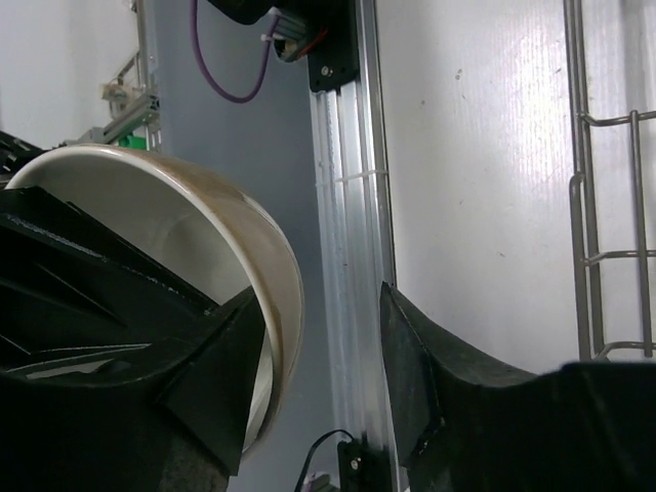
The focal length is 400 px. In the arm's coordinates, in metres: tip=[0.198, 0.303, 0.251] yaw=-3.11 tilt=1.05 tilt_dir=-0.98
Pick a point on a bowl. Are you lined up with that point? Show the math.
Bowl: at (169, 205)
Where the gripper would land if it went straight down: (535, 256)
Gap right in the image ≈ -0.041 m
Gap up in the image ≈ 0.032 m
Image right, in the arm's axes = (cos(yaw), sin(yaw)) = (cos(-3.11), sin(-3.11)) = (-1.000, -0.032)
Image up, in the arm's axes = (-sin(yaw), cos(yaw)) = (0.032, -1.000)
Move = gap right × image right + gap up × image up = -0.041 × (-1.000, -0.032) + 0.032 × (0.032, -1.000) = (0.042, -0.031) m
Target = tip + move = (0.198, 0.303) + (0.042, -0.031) = (0.240, 0.272) m
Distance to move = √(0.042² + (-0.031)²) = 0.052 m
Lined up (within 0.02 m)? 0.052 ≥ 0.02, so no
